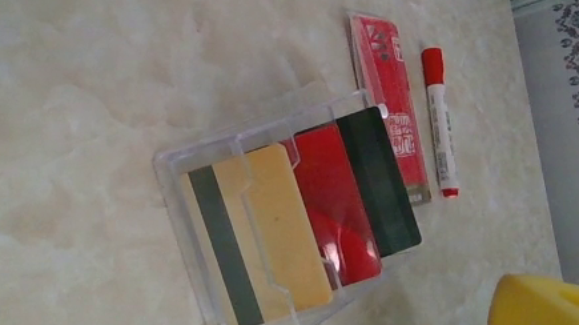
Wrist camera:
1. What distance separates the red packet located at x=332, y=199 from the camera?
11.1 inches.
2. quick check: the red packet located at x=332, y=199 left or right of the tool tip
Right.
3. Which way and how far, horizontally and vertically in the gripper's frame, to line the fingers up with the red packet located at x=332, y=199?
2.2 inches to the right, then 3.8 inches down.
